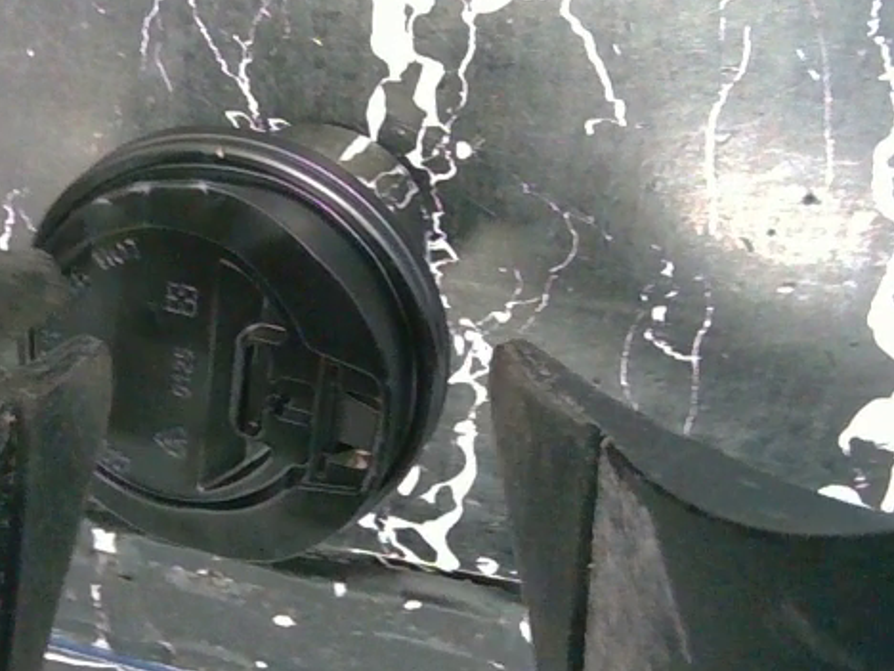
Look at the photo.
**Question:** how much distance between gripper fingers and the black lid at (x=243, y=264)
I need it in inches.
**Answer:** approx. 0.7 inches

